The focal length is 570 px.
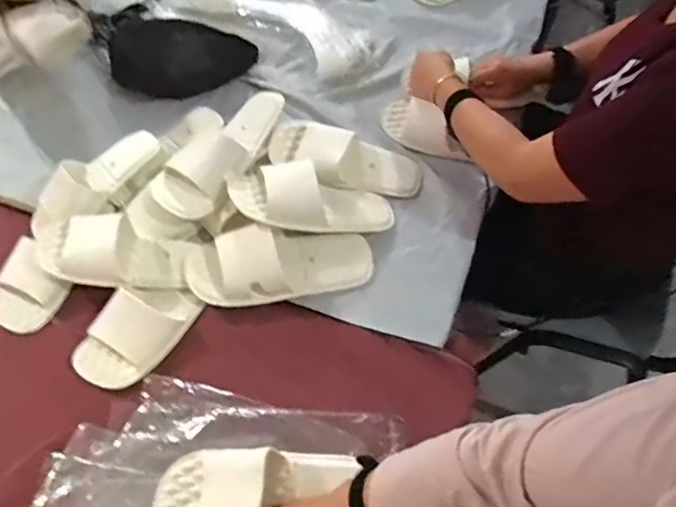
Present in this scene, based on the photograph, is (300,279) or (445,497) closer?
(445,497)

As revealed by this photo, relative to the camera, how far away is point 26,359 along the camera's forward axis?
76.3cm

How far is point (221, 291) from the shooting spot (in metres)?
0.79

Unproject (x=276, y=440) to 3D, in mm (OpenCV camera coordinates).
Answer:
(-79, 239, 727)

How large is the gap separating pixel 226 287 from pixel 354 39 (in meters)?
0.51

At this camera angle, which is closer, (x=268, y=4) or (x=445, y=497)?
(x=445, y=497)

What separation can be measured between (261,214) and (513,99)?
0.51 meters

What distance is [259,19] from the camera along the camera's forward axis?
1.05m

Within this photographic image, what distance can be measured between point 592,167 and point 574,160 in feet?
0.11

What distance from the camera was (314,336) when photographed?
79.4 cm

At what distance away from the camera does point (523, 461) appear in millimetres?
385

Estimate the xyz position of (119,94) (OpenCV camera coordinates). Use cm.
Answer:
(-38.7, -28.2, 101.1)

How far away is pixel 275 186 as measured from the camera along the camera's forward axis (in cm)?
79.6

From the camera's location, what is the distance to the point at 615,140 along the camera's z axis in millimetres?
882

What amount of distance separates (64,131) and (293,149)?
0.39 metres

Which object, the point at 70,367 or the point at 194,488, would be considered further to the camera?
the point at 70,367

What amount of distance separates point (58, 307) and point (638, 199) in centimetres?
92.3

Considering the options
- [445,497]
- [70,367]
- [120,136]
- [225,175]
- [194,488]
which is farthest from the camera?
[120,136]

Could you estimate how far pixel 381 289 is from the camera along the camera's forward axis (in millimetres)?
835

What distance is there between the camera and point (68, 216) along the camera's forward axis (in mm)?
814

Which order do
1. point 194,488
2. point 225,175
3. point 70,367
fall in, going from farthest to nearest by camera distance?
point 225,175, point 70,367, point 194,488

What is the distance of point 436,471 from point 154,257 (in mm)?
524

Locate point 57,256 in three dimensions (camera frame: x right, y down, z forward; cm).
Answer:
(-38.0, 0.4, 77.1)
